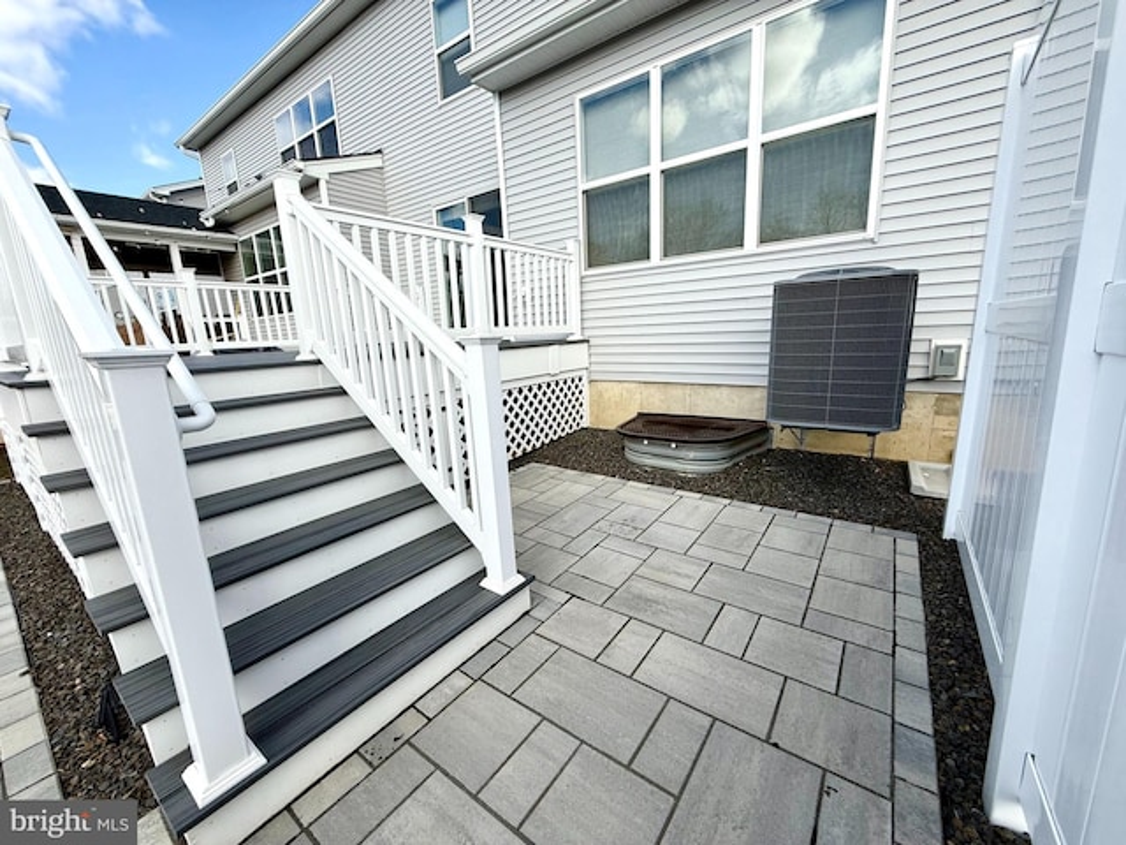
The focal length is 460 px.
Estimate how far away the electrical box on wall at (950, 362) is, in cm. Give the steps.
Endpoints: (947, 340), (947, 380)
Actual size ≈ 28.1 cm
Size in the image = 380 - 340 = 40 px
Distance from the camera = focal length · actual size / size in the image = 460 · 28.1 / 40 = 323.1 cm
